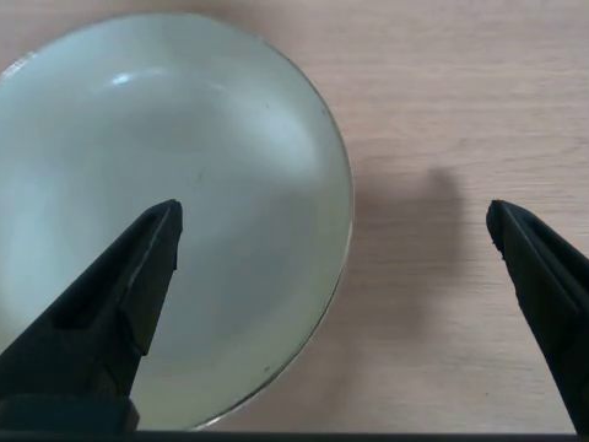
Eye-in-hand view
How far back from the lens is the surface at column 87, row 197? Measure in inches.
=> approx. 7.0 in
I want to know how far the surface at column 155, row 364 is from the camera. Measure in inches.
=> approx. 6.2 in
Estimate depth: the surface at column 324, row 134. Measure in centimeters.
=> approx. 16.0 cm
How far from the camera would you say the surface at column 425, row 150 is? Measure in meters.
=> approx. 0.173 m
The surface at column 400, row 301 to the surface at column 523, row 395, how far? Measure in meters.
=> approx. 0.053 m
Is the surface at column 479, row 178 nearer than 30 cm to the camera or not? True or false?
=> true
